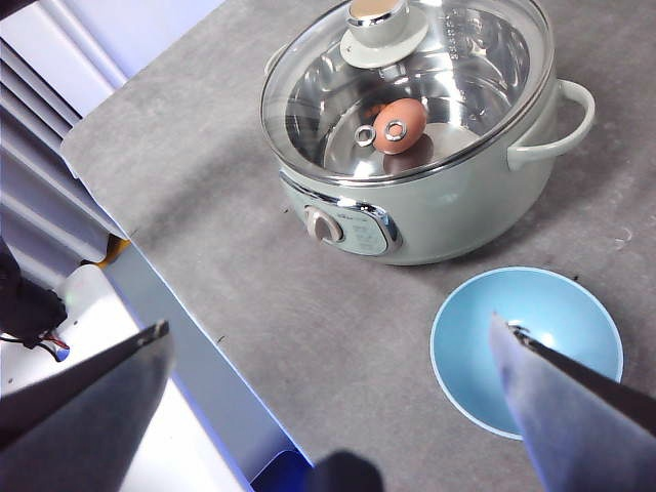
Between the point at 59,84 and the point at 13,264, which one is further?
the point at 59,84

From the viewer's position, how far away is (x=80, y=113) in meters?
1.424

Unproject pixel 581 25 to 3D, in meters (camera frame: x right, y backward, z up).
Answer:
(0.277, -0.523, 0.248)

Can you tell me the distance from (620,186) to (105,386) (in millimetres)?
438

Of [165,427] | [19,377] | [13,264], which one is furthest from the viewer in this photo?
[19,377]

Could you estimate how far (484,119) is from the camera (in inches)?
17.36

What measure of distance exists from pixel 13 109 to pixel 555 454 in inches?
62.86

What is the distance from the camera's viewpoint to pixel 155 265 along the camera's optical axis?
54.3cm

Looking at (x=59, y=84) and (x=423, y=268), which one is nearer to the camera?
(x=423, y=268)

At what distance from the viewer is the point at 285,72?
1.402ft

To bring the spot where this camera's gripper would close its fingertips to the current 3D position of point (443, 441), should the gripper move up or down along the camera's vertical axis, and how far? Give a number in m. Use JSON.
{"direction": "down", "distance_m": 0.121}

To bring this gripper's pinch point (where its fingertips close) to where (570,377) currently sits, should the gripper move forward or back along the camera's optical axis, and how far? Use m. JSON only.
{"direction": "back", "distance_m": 0.035}

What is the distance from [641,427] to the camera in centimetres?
8.0

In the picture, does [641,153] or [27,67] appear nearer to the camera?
[641,153]

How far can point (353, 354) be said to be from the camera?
406mm

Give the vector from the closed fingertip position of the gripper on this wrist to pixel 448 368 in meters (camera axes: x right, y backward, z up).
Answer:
(0.084, -0.211, -0.067)

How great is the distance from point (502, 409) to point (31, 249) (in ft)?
5.167

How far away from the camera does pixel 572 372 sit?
0.331 ft

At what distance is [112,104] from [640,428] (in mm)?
861

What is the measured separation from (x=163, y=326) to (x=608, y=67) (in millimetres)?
526

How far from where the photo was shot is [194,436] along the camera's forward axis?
42.1 cm

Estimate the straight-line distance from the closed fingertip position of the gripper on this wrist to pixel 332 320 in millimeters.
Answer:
300

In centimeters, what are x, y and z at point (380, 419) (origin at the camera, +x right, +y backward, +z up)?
(3.5, -36.9, -14.0)

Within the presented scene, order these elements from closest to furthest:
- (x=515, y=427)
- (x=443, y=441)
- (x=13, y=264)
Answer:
(x=515, y=427), (x=443, y=441), (x=13, y=264)

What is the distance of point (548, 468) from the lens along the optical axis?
0.106 m

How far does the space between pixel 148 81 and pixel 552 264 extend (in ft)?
2.282

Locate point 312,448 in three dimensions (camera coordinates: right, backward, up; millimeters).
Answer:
(-20, -374, -165)
